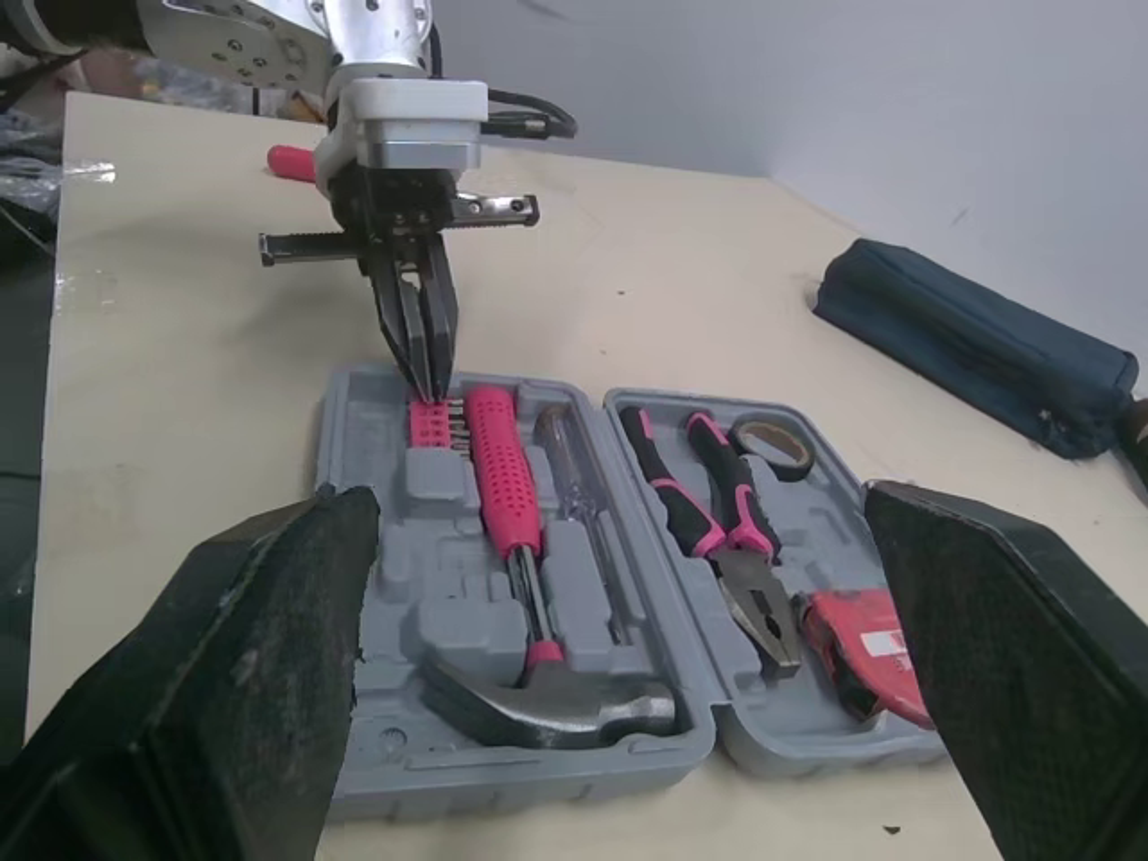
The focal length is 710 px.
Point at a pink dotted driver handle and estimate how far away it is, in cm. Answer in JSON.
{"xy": [508, 497], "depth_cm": 26.5}
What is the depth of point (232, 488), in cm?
25.6
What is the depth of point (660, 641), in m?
0.227
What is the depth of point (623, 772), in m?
0.187
